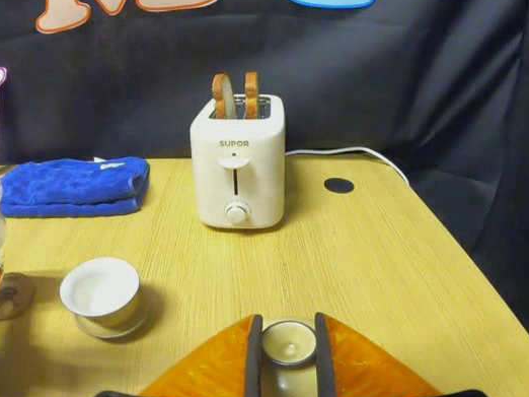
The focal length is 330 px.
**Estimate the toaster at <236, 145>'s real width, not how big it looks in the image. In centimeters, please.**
12.4 centimeters

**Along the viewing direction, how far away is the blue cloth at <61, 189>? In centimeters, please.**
48.7 centimeters

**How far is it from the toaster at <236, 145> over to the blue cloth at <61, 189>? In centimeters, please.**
36.4 centimeters

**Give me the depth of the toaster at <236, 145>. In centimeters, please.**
40.3 centimeters

